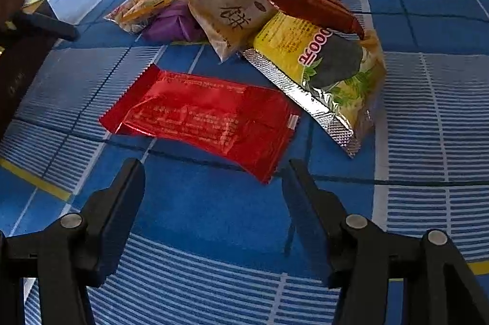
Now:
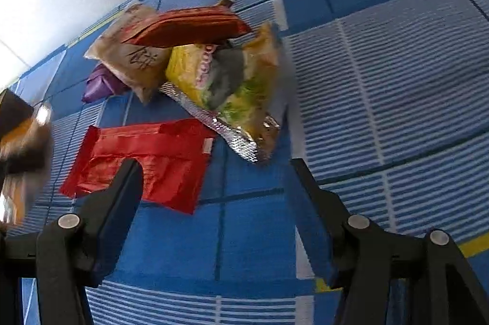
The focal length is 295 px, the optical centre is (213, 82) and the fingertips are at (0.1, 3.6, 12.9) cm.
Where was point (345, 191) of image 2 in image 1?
[417, 195]
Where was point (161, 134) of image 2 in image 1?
[246, 95]
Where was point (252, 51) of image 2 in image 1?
[368, 49]
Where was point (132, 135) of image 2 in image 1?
[210, 86]
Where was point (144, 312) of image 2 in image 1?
[186, 280]
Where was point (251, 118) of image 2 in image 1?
[356, 107]
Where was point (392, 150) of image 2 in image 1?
[455, 172]
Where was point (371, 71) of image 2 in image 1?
[446, 105]
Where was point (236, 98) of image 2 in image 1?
[345, 85]
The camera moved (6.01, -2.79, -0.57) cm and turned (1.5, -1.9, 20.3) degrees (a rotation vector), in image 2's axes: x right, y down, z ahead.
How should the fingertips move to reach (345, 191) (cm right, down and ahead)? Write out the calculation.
In image 1: (417, 195)
Lens distortion: too large to triangulate
Depth by eye ≈ 11.3 cm
Right of the camera ≈ 5.7 cm
Down from the camera ≈ 4.7 cm
From the fingertips = (right, down, depth) − fingertips = (5.7, 4.7, 11.3) − (0.1, 3.6, 12.9) = (5.6, 1.1, -1.6) cm
Is that point where the fingertips would close? no
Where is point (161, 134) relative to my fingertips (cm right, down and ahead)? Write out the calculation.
In image 1: (246, 95)
Lens distortion: small
Corrected for the turn = (246, 95) rotated by (-1.5, 1.9, -20.3) degrees = (260, 89)
Shift in x = 260 − 161 = 99 px
Pixels from centre = 260 − 213 = 47 px
Depth = (focal length × move right − pixels from centre × move ahead) ÷ shift = (295 × 6.01 − 47 × (-0.57)) ÷ 99 = (1772.95 − (-26.79)) ÷ 99 = 1799.74 ÷ 99 = 18.2 cm
Right of the camera = (x − centre x) × depth ÷ focal length = (161 − 213) × 18.2 ÷ 295 = -3.2 cm
Down from the camera = (y − centre y) × depth ÷ focal length = (134 − 82) × 18.2 ÷ 295 = 3.2 cm
From the fingertips = (right, down, depth) − fingertips = (-3.2, 3.2, 18.2) − (0.1, 3.6, 12.9) = (-3.3, -0.4, 5.3) cm
Is that point where the fingertips would close? no
